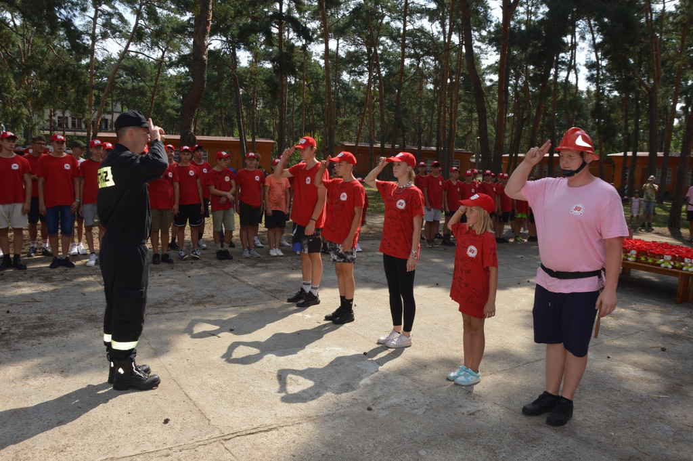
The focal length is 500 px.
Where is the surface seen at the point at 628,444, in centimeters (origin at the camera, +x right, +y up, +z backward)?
(197, -150, -349)

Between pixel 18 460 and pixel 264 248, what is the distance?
8.35 meters

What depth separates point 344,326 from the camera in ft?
19.6

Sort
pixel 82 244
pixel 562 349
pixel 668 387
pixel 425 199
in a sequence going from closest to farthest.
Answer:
pixel 562 349
pixel 668 387
pixel 82 244
pixel 425 199

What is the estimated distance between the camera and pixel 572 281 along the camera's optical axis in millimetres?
3619

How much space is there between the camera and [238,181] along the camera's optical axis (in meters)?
10.5

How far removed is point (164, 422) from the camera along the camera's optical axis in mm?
3516

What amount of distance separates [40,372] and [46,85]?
17554 mm

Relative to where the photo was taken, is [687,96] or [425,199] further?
[687,96]

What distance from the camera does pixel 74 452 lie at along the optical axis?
309cm

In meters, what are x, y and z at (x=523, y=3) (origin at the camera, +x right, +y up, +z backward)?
(10.59, 13.57, -29.83)

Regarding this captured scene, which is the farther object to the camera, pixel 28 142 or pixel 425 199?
pixel 28 142

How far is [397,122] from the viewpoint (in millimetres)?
29266

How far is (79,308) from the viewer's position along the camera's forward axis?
20.0ft

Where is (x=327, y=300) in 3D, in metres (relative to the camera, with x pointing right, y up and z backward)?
(-0.26, -1.00, -7.09)

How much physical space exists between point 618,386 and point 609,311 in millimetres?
1489

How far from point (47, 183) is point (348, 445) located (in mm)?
7274

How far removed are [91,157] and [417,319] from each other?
614cm

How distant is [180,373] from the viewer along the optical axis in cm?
438

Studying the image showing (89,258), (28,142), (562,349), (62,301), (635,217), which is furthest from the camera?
(28,142)

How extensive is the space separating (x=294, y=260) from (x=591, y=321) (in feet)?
22.8

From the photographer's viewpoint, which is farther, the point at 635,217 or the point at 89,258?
the point at 635,217

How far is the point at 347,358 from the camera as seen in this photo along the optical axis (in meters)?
4.95
